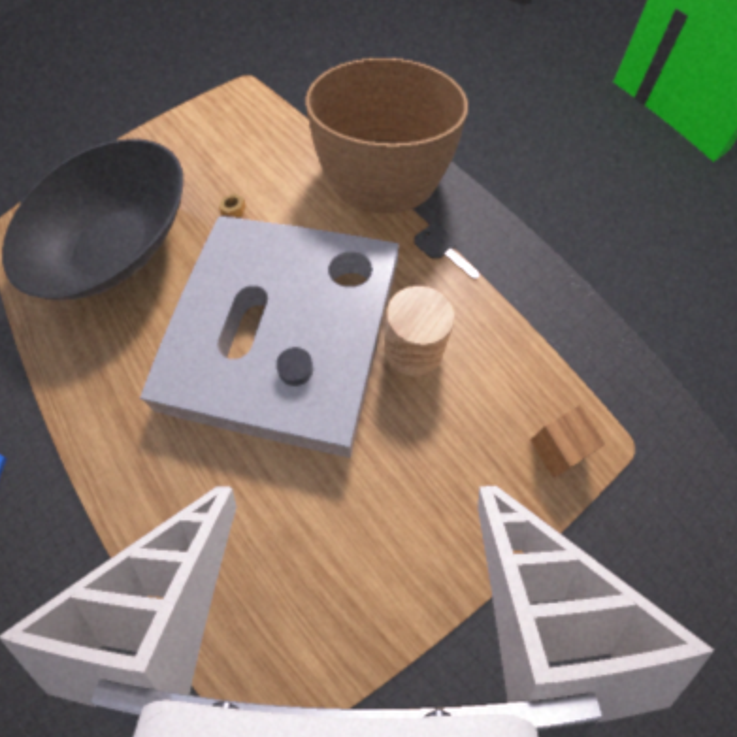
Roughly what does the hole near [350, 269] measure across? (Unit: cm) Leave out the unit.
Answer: 3.1
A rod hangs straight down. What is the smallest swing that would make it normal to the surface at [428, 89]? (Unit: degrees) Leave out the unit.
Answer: 86
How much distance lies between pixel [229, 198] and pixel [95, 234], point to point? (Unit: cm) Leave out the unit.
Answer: 12.5
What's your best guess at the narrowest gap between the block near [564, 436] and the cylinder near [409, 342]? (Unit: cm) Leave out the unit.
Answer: 7.9
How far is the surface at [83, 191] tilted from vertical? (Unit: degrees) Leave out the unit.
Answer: 43
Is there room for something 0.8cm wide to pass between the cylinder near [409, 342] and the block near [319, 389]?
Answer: No
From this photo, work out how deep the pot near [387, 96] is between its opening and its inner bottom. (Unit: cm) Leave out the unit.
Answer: 8.1
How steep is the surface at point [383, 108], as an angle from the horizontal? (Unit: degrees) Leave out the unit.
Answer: 79
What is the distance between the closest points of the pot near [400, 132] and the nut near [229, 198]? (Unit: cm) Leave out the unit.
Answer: 6.8
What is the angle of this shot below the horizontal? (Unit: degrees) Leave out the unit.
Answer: 66
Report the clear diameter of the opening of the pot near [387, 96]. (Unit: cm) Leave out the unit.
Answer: 11.5
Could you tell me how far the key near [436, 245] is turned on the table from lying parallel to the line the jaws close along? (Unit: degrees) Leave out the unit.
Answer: 48
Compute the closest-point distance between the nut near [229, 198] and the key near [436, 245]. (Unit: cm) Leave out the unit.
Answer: 14.1
